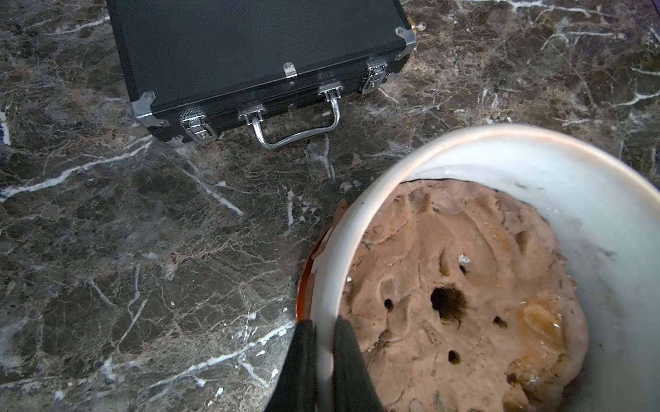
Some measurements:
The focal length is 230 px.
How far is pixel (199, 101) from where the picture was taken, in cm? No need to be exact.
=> about 22 centimetres
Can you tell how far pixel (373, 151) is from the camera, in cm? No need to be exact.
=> about 29 centimetres
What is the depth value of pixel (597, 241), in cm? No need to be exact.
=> about 13 centimetres
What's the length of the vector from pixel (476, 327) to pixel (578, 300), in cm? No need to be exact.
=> about 7 centimetres
